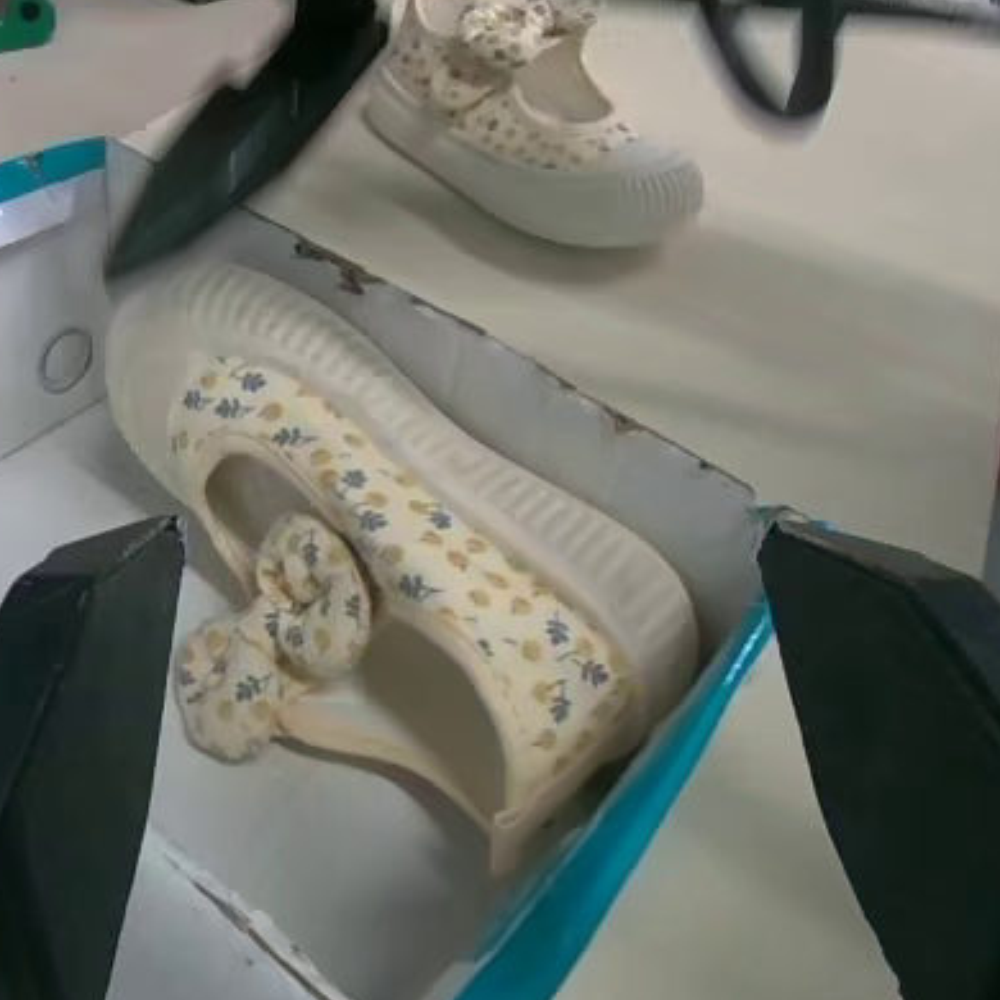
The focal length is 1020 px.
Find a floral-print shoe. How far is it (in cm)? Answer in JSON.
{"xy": [452, 626], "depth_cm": 21.2}
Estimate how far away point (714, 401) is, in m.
0.368
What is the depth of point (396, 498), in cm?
22.7
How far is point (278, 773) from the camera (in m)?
0.246
